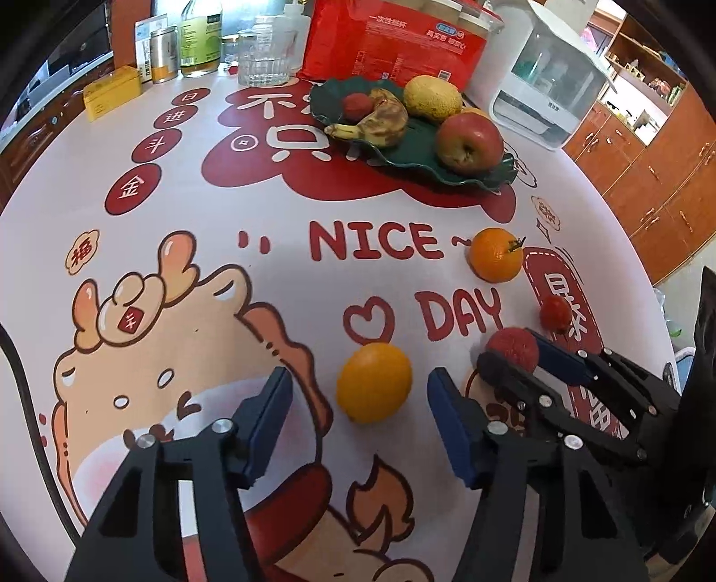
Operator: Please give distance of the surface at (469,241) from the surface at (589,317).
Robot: ~16.1 centimeters.
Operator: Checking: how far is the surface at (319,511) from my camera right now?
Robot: ~9.9 centimeters.
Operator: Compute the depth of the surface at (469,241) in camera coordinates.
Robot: ~19.9 centimeters.
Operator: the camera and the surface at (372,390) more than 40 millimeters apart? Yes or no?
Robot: Yes.
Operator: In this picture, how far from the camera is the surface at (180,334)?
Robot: ~12.1 centimeters.
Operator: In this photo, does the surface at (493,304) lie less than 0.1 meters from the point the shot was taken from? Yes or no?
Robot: No.
